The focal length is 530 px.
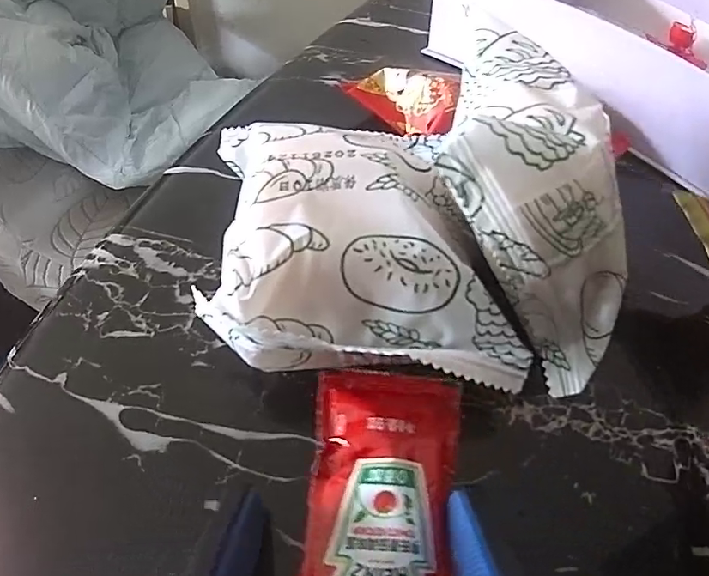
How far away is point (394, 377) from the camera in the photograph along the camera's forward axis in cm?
13.3

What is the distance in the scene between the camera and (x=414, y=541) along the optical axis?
0.346 ft

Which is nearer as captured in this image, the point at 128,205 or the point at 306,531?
the point at 306,531

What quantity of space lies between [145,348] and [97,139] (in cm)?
51.1

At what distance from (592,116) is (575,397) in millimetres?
80

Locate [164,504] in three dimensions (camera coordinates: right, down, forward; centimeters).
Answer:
(-5.0, 5.5, 12.2)

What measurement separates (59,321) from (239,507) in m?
0.10

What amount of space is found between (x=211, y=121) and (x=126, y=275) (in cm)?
52.6

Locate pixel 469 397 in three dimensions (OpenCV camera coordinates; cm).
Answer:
(3.2, 3.0, 14.3)

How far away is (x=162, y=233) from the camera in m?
0.19

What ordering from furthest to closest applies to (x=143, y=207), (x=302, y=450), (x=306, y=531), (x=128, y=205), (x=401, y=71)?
1. (x=128, y=205)
2. (x=401, y=71)
3. (x=143, y=207)
4. (x=302, y=450)
5. (x=306, y=531)

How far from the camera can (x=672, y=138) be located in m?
0.21

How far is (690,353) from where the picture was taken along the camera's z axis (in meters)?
0.15

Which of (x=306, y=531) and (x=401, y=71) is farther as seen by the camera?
(x=401, y=71)

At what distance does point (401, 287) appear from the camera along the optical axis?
0.13m

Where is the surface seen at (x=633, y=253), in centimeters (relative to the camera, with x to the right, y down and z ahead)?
(10.8, -1.6, 18.5)

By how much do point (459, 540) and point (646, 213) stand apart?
0.553 feet

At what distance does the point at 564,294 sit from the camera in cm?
13.2

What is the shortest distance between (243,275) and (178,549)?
0.231 ft

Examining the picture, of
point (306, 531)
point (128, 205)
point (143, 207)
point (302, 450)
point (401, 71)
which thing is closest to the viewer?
point (306, 531)

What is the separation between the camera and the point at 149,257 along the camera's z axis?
0.18 meters

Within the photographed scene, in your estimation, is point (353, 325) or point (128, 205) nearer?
point (353, 325)

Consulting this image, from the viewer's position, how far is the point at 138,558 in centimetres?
11.2
